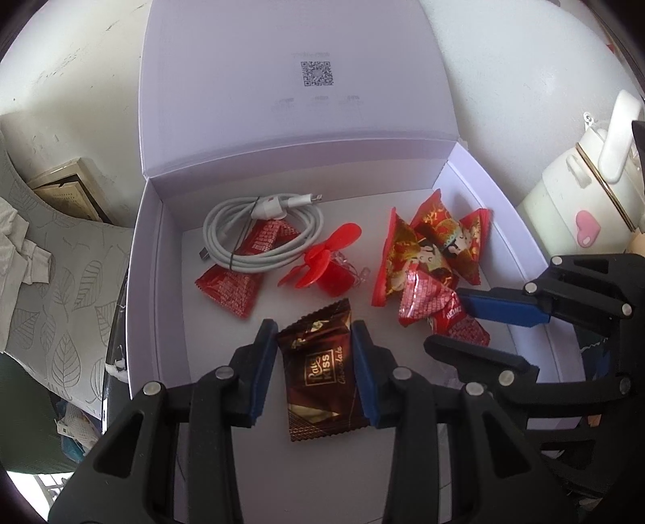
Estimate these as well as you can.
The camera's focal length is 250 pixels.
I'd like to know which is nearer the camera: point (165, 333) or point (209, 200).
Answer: point (165, 333)
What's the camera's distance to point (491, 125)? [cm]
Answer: 15.1
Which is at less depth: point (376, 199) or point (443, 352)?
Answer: point (443, 352)
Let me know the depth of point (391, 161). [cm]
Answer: 16.3
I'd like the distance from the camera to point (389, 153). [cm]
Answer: 15.5
